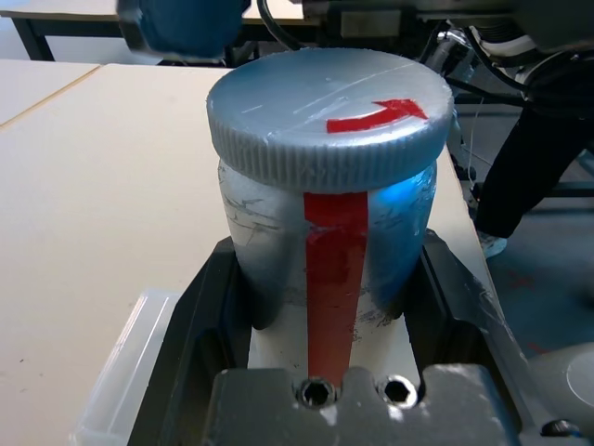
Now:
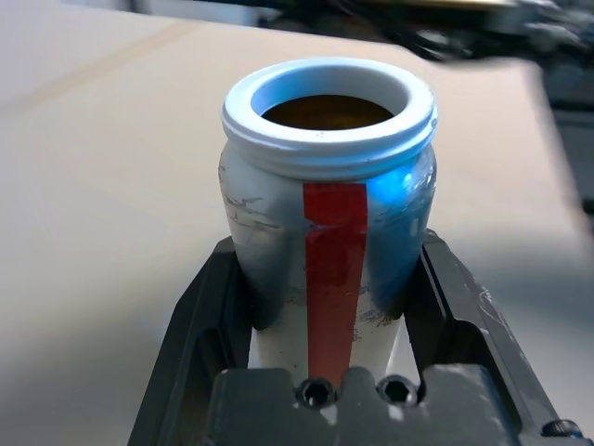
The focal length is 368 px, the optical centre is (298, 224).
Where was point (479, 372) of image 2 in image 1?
on the gripper
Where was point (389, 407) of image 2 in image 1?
on the gripper
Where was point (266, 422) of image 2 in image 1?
on the gripper
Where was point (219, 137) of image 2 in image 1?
[145, 192]
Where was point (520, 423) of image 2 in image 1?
on the gripper
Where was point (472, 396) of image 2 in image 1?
on the gripper
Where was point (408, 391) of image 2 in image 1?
on the gripper
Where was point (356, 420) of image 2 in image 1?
on the gripper
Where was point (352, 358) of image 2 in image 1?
on the gripper
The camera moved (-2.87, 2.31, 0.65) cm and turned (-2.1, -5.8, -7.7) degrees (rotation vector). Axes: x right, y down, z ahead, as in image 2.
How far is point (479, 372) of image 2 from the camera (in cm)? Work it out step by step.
Match in image 1: it moves with the camera, so can't triangulate
Estimated depth ≈ 6.2 cm
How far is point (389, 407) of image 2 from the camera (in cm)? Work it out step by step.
Match in image 1: it moves with the camera, so can't triangulate
Estimated depth ≈ 5.6 cm
